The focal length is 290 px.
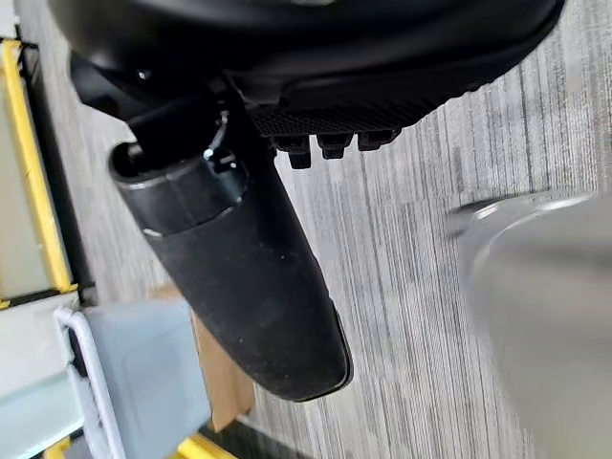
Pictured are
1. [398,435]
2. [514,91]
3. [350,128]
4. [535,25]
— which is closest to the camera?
[535,25]

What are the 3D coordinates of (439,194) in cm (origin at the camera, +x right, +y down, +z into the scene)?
(27.2, -8.5, 58.5)

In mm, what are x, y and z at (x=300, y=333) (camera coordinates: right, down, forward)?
(-1, 25, 74)

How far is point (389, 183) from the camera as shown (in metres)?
0.647

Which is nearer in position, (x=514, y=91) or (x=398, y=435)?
(x=514, y=91)

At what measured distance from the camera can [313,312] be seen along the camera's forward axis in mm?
74

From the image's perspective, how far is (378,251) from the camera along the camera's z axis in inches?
27.17

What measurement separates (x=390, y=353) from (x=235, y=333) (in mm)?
729

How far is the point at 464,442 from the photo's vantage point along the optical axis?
632 millimetres

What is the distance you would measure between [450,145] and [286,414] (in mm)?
939

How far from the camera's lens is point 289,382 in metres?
0.080

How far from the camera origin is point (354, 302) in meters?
0.755

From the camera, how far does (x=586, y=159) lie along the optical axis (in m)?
0.449

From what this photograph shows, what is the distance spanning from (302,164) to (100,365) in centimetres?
91.1

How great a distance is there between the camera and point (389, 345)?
2.333 feet

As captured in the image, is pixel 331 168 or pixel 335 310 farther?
pixel 331 168

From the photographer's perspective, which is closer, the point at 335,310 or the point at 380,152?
the point at 335,310

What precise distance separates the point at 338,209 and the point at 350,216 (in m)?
0.039

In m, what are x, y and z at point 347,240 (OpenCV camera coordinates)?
(0.110, 0.009, 0.739)

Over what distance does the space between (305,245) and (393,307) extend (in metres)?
0.672

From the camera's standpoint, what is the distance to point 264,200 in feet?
0.206

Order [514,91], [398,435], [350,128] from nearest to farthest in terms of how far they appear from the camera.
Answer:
[350,128], [514,91], [398,435]

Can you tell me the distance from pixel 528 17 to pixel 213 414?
3.896ft
